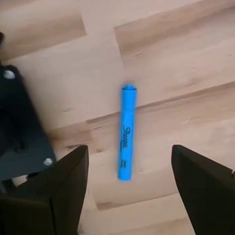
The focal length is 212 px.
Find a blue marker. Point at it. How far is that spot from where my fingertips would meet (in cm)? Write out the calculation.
Where the fingertips would meet: pixel (132, 156), depth ~ 11.0 cm
Blue marker: pixel (125, 132), depth ~ 25.5 cm
Ahead = object depth - fingertip depth = 25.5 - 11.0 = 14.5 cm
Right of the fingertips ~ 0.5 cm
Down from the fingertips ~ -0.3 cm
Total distance = sqrt(ahead**2 + right**2 + down**2) = sqrt(14.5**2 + 0.5**2 + (-0.3)**2) = 14.5 cm
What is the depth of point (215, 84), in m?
0.252
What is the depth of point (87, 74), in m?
0.247
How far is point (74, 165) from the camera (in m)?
0.079
